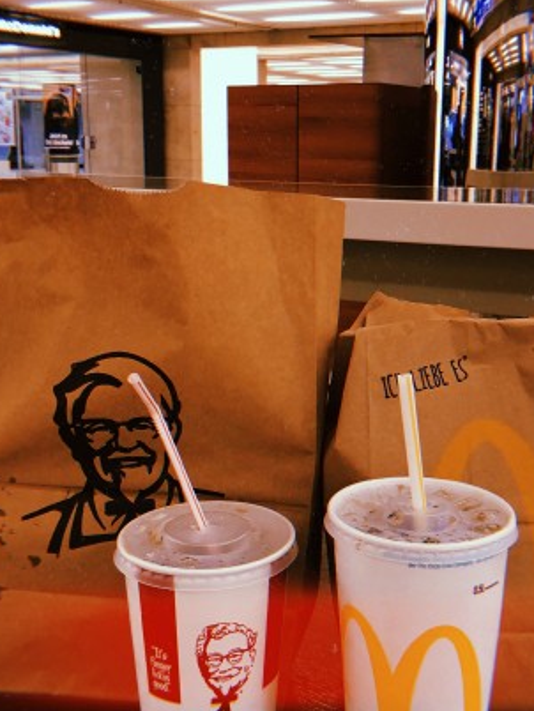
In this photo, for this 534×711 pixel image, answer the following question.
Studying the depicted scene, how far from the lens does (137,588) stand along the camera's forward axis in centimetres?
41

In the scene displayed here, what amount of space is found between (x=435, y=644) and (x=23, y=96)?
13.5 m

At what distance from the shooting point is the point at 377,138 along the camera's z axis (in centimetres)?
337

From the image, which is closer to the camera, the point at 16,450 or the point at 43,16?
the point at 16,450

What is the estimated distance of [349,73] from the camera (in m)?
16.8

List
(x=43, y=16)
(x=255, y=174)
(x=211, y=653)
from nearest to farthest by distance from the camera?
(x=211, y=653) → (x=255, y=174) → (x=43, y=16)

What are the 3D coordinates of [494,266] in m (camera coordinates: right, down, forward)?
(0.46, -0.18, 1.82)

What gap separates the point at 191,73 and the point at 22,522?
13.8 metres

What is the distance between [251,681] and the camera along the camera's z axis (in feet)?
1.34

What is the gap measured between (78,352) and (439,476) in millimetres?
209

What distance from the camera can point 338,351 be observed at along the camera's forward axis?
0.52 meters

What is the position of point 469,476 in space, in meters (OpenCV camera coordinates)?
(0.11, 0.07, 0.48)

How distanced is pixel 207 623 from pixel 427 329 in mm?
197

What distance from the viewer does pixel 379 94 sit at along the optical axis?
329 cm

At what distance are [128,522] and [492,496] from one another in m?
0.19

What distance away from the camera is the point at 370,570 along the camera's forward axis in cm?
38

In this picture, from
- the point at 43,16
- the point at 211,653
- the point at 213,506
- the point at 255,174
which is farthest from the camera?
the point at 43,16

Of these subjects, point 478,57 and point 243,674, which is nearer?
point 243,674

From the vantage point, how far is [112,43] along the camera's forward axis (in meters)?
13.0

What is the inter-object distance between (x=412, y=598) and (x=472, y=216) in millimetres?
1357

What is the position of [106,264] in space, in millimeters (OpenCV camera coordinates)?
(-87, -50, 499)

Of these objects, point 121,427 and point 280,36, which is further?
point 280,36

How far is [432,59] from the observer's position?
158 inches
